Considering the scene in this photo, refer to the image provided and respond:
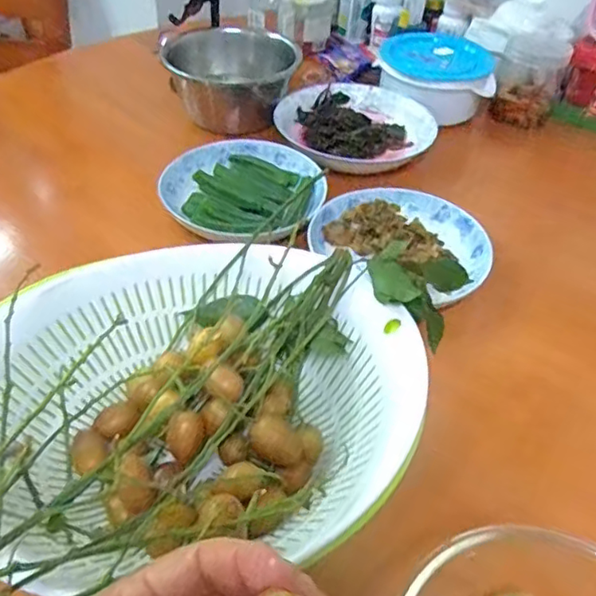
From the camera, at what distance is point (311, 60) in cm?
92.4

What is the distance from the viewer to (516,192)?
734 millimetres

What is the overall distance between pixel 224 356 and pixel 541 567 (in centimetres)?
24.4

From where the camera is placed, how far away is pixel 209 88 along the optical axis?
2.386 feet

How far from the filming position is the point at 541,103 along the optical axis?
83.1 centimetres

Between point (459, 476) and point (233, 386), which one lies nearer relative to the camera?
point (233, 386)

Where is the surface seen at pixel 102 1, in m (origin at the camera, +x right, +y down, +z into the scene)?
(-0.448, -0.679, 1.325)

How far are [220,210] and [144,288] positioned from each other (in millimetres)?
174

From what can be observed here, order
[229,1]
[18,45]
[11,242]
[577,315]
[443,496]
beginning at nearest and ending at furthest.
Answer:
[443,496]
[577,315]
[11,242]
[229,1]
[18,45]

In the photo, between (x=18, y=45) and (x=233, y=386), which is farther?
(x=18, y=45)

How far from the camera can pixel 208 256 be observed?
0.44 metres

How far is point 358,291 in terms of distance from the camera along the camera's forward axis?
0.40 m

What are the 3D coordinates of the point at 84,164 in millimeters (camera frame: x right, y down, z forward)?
(-328, -205, 889)

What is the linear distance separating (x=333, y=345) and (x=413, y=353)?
0.230 feet

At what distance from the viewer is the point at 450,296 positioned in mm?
530

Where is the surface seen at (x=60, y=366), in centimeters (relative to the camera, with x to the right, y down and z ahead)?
(-16.4, 4.7, 39.9)

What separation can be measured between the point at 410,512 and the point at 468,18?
0.82 metres

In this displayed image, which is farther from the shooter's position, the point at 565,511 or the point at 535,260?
the point at 535,260

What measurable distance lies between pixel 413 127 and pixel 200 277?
16.88 inches

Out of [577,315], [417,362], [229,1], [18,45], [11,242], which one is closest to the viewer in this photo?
[417,362]

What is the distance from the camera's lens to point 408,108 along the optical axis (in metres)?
0.76

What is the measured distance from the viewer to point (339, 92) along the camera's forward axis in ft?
2.63

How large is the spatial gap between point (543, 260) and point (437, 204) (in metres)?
0.12
